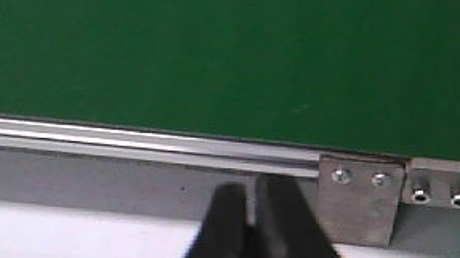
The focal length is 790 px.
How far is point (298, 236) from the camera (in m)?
0.094
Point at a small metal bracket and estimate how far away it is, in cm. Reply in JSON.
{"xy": [359, 188], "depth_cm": 31.4}
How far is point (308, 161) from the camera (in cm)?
30.8
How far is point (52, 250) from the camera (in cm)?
35.2
